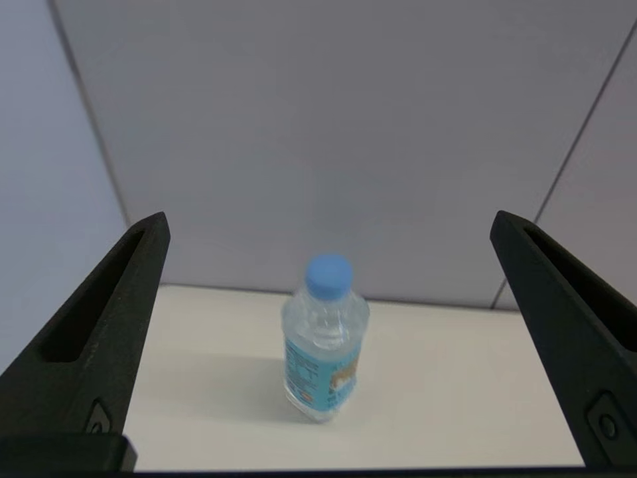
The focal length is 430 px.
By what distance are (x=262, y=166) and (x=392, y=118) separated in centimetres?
12.3

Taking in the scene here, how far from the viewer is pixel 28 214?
12.58 inches

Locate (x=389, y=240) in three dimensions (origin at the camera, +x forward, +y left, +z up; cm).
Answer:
(44.3, -7.3, -0.2)

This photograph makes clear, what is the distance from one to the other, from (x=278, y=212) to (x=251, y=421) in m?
0.200

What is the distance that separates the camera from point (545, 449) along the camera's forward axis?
0.385 metres

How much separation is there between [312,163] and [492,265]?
8.72 inches

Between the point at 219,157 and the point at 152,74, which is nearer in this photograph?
the point at 152,74

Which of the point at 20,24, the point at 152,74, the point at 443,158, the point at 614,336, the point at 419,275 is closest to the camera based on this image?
the point at 614,336

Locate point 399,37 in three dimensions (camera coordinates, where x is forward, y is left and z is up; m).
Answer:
(0.313, -0.058, 0.146)

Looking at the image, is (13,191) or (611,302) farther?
(13,191)

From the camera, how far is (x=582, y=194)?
39.0cm

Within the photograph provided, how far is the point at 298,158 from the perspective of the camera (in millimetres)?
387

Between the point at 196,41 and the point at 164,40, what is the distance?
26 mm

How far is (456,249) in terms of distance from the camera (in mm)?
444

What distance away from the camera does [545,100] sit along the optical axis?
0.337 meters

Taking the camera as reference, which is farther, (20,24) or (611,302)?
(20,24)

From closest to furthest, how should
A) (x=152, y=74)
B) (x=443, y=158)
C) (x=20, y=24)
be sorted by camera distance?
(x=20, y=24) → (x=152, y=74) → (x=443, y=158)

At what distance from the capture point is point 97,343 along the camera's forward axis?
0.240ft

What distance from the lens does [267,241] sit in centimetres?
45.5

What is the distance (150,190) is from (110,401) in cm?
37.9

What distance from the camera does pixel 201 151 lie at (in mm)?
390

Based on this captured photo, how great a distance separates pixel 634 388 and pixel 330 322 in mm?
248

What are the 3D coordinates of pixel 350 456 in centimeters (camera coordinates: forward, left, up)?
(37.4, -2.8, -19.2)
